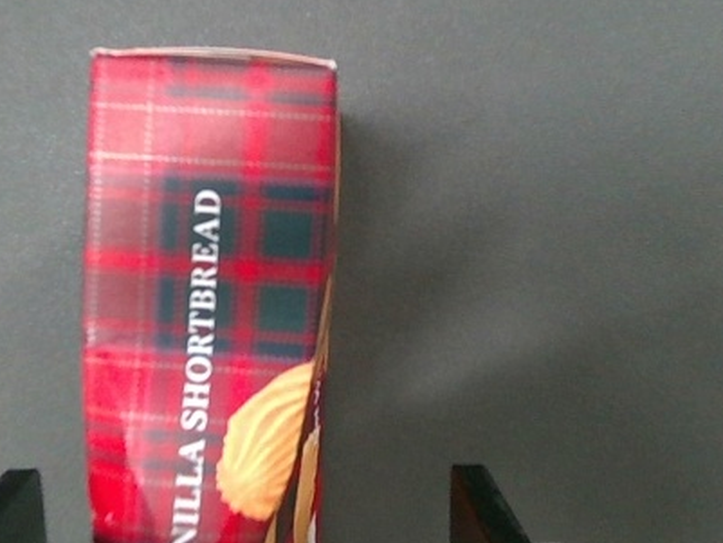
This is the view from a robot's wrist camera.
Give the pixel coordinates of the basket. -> I'd need a view that shows the basket, and this one doesn't.
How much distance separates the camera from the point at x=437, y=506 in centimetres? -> about 22.0 centimeters
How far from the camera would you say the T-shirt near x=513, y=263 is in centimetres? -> I'd need a view that shows the T-shirt, and this one doesn't.
